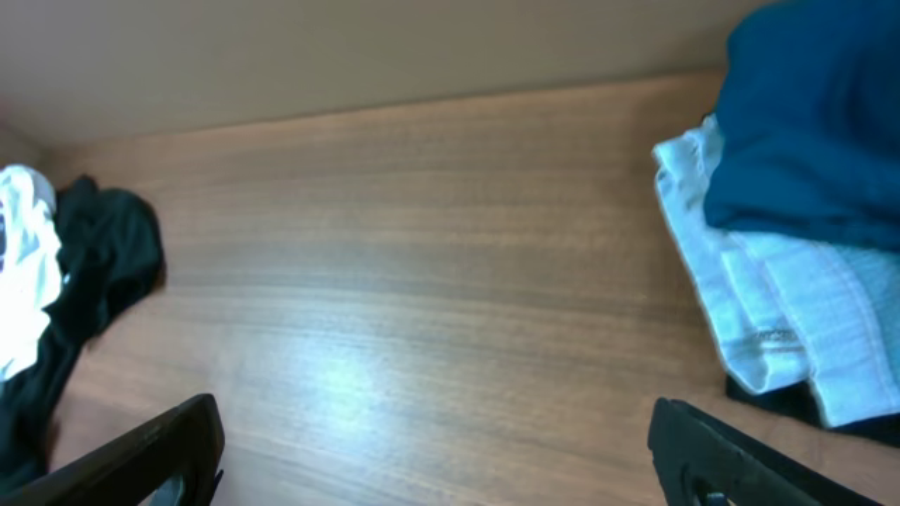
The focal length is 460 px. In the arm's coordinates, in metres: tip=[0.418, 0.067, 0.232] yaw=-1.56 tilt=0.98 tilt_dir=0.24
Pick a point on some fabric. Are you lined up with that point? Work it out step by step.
Fabric: at (805, 183)
Spot straight below the gripper: (567, 481)
Error right in the picture ~ 0.149 m
Error up in the picture ~ 0.135 m
Picture right, in the arm's axes = (cos(yaw), sin(yaw)) = (cos(-1.56), sin(-1.56)) = (0.011, -1.000)
Picture up, in the arm's axes = (-sin(yaw), cos(yaw)) = (1.000, 0.011)
Move = error right * picture right + error up * picture up = 0.149 * (0.011, -1.000) + 0.135 * (1.000, 0.011) = (0.137, -0.148) m
Goal = tip + move = (0.418, 0.067) + (0.137, -0.148) = (0.555, -0.081) m
Distance to move = sqrt(0.137**2 + (-0.148)**2) = 0.202 m
Lined up (within 0.02 m)? 0.202 >= 0.02, so no
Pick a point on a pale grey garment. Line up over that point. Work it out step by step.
Pale grey garment: at (798, 297)
Spot straight below the gripper: (567, 481)
Error right in the picture ~ 0.135 m
Error up in the picture ~ 0.081 m
Picture right, in the arm's axes = (cos(yaw), sin(yaw)) = (cos(-1.56), sin(-1.56)) = (0.011, -1.000)
Picture up, in the arm's axes = (-sin(yaw), cos(yaw)) = (1.000, 0.011)
Move = error right * picture right + error up * picture up = 0.135 * (0.011, -1.000) + 0.081 * (1.000, 0.011) = (0.082, -0.134) m
Goal = tip + move = (0.418, 0.067) + (0.082, -0.134) = (0.500, -0.067) m
Distance to move = sqrt(0.082**2 + (-0.134)**2) = 0.157 m
Lined up before moving (within 0.02 m)? 0.157 >= 0.02, so no
